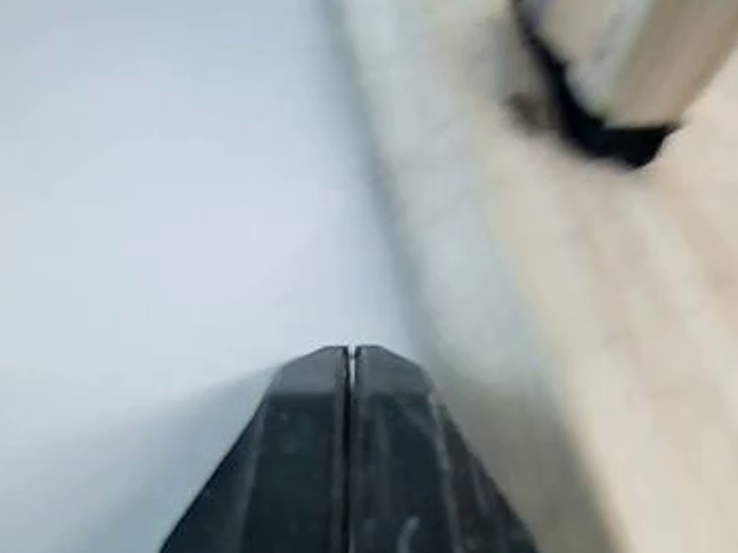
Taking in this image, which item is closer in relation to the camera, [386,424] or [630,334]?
[386,424]

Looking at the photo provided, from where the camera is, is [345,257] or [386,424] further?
[345,257]

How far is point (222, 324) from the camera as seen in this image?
100mm

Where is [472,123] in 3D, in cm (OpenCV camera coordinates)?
(1.8, -2.7, 11.1)

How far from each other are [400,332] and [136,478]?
2.00 inches

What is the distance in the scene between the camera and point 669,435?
90 millimetres

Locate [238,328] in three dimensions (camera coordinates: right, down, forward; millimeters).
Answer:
(-22, 9, 101)

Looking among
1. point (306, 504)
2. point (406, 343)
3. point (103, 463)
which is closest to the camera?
point (306, 504)

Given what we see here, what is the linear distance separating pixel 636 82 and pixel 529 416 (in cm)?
5.9

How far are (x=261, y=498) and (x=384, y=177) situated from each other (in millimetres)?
80

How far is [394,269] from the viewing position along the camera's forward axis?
11.9 cm

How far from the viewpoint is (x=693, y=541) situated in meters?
0.082

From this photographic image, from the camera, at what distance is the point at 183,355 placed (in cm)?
9.6

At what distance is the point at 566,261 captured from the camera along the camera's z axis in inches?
3.98

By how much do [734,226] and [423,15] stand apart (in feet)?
0.232

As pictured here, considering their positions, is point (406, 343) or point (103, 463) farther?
point (406, 343)

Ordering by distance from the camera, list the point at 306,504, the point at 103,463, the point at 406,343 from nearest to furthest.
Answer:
1. the point at 306,504
2. the point at 103,463
3. the point at 406,343

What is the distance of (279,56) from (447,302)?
0.219 feet

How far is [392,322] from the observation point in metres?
0.113

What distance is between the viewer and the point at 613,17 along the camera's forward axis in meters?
0.105

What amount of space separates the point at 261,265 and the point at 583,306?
0.053 meters

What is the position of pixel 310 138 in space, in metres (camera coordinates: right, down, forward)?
(-0.012, -0.028, 0.127)

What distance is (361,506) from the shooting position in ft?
0.204
